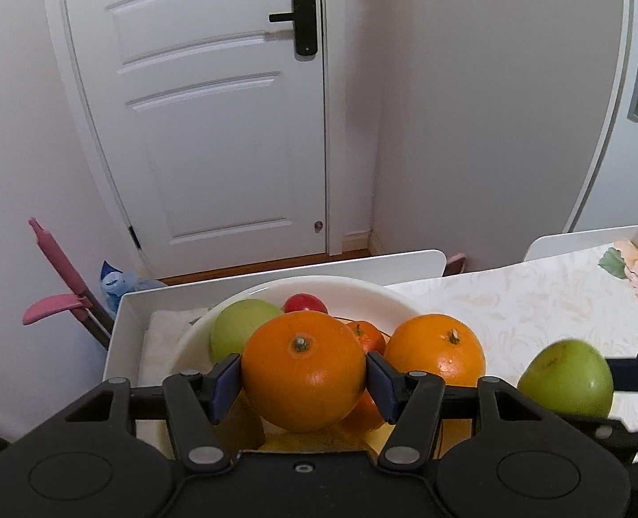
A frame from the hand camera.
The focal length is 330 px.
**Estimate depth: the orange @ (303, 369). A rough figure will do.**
12 centimetres.

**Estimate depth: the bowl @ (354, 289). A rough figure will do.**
24 centimetres.

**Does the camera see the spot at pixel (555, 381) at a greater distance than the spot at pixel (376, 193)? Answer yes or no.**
No.

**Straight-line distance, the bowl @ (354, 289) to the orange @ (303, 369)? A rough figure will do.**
13 centimetres.

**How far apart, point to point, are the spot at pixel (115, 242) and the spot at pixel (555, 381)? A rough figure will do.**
131 centimetres.

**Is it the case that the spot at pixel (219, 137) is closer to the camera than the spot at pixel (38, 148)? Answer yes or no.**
No.

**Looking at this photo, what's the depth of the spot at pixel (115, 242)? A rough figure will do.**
109 centimetres.

